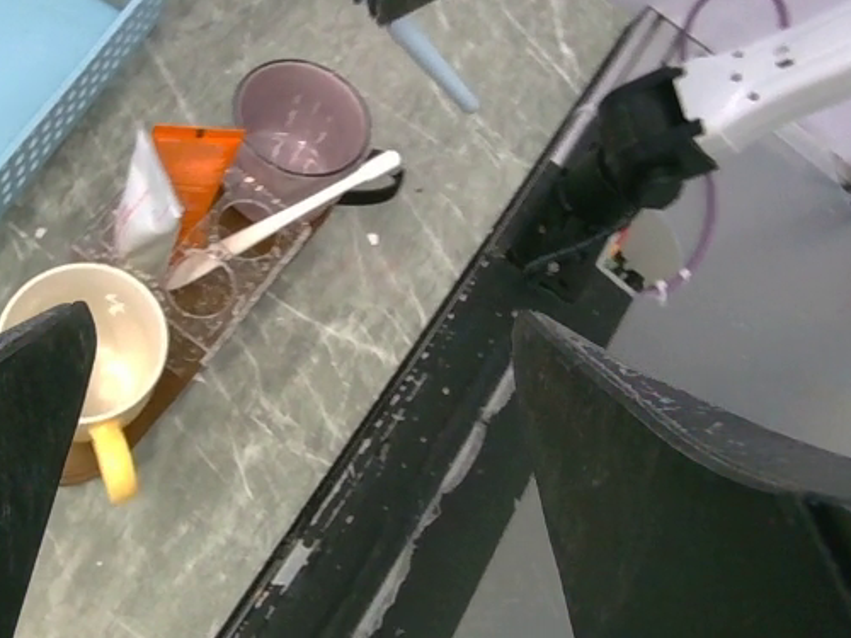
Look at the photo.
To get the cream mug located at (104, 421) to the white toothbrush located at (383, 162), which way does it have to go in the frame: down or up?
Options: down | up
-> up
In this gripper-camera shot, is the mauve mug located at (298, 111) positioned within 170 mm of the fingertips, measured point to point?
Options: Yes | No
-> No
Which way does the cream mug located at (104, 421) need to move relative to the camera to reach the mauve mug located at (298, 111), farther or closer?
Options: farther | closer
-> farther
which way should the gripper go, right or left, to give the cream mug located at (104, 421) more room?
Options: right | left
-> right
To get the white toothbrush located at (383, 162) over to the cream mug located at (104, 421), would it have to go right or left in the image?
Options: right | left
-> left
